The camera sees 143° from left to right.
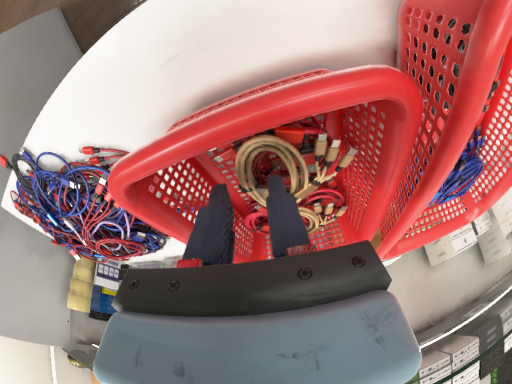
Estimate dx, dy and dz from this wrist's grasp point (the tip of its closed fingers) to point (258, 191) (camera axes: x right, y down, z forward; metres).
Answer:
(0.007, -0.003, 0.032)

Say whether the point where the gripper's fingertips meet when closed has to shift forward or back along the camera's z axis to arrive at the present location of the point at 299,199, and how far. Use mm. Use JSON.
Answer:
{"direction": "forward", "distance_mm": 44}

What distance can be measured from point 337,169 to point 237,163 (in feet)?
0.281

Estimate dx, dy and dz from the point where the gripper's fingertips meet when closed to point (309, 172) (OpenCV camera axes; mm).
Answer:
(56, -21, 38)

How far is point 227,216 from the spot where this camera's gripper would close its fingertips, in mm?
29

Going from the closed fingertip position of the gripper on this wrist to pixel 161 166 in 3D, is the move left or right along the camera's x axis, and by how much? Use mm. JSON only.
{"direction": "left", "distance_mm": 42}

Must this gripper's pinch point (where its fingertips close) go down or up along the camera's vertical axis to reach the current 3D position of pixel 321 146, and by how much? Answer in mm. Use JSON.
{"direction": "up", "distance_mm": 36}

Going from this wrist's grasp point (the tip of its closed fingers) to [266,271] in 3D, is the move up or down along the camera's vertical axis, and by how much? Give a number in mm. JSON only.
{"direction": "down", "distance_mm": 22}

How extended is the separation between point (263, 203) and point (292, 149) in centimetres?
7.3

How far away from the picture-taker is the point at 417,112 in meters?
0.075

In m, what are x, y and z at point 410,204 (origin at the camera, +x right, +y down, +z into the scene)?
(0.113, 0.009, 0.121)

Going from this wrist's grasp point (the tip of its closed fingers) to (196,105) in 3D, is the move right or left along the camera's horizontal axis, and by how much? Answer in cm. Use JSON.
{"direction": "left", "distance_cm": 4.2}

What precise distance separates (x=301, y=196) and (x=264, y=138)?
83 mm

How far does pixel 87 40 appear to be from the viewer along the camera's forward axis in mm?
494

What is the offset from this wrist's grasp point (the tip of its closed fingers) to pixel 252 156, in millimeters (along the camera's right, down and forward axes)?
(2, -28, -11)

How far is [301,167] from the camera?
171mm

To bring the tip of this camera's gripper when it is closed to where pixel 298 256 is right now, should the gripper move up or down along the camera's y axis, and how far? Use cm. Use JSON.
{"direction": "down", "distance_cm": 1.9}

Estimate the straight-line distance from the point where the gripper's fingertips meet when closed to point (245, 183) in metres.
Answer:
0.017

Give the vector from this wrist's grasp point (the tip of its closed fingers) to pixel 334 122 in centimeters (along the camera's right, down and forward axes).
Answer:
(7.6, -6.6, 1.7)

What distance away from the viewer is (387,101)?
8.6cm
